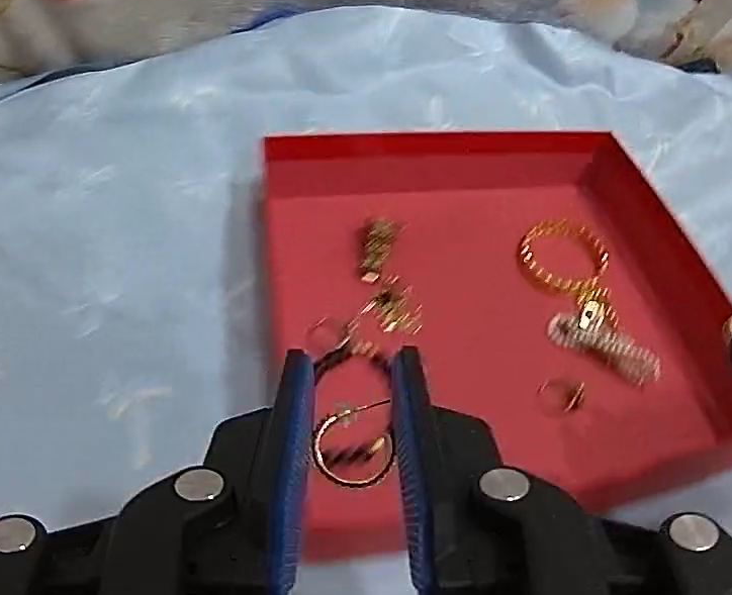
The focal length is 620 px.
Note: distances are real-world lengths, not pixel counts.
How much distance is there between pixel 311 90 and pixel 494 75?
148mm

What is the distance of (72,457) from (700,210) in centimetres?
44.1

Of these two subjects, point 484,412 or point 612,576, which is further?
point 484,412

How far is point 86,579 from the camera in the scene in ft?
0.224

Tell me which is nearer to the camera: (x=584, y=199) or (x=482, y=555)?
(x=482, y=555)

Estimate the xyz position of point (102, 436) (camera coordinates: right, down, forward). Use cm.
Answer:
(-12.2, 6.9, 27.0)

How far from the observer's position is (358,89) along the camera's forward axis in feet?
1.469

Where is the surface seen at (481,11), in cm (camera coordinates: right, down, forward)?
(9.9, -23.6, 47.3)

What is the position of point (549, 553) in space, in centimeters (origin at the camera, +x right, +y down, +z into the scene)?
(2.2, 3.2, 6.9)

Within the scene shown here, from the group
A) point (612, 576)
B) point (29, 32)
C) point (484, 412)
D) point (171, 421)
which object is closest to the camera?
point (612, 576)

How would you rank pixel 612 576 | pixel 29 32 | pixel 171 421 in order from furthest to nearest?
pixel 29 32, pixel 171 421, pixel 612 576

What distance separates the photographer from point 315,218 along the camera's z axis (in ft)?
1.251

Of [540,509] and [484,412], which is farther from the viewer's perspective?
[484,412]

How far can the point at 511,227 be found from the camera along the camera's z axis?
39.3 centimetres

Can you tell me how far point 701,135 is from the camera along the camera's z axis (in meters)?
0.447

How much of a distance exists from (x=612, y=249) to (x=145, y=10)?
0.388 meters

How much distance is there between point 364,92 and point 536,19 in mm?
172

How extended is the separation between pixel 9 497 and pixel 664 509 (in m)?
0.304

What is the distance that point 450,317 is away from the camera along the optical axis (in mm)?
342

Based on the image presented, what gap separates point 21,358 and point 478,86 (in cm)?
37.4

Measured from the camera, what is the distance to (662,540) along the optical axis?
0.231 feet

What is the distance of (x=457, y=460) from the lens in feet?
0.295

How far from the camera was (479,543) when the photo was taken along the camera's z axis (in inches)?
2.99
